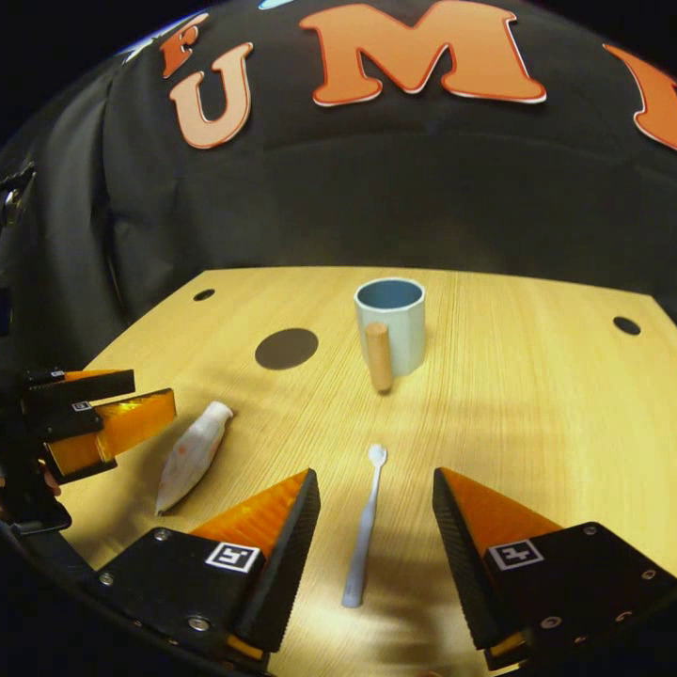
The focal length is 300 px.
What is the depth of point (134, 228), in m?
0.556
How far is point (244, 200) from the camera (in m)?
0.556
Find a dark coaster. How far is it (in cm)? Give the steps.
Position in the image: (287, 349)
Edges: (256, 357), (317, 340)
Span in the image = √((317 − 256)² + (357 − 340)²) = 63 px
Physical span ≈ 8.0 cm
Depth = focal length × physical span ÷ span in the image = 300 × 8.0 ÷ 63 = 38.1 cm
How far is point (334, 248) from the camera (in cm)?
60.0
